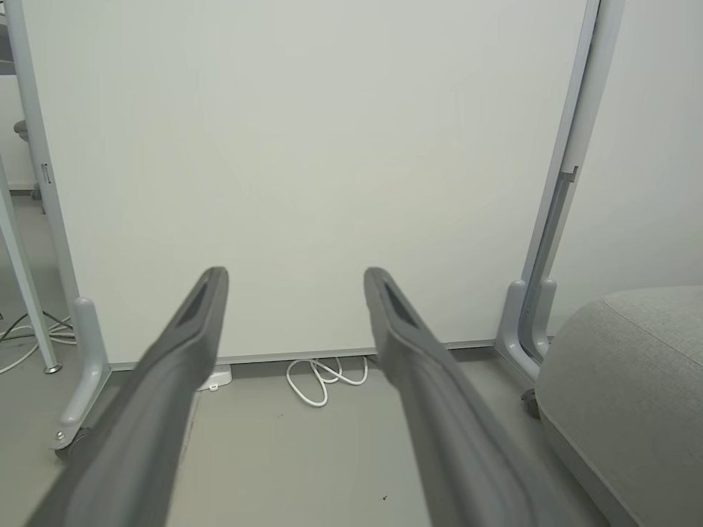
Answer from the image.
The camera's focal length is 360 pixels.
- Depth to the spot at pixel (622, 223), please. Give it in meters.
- 0.880 metres
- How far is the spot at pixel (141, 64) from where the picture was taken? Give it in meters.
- 0.530 metres
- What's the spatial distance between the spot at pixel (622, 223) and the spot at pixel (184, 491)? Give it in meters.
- 1.062 metres
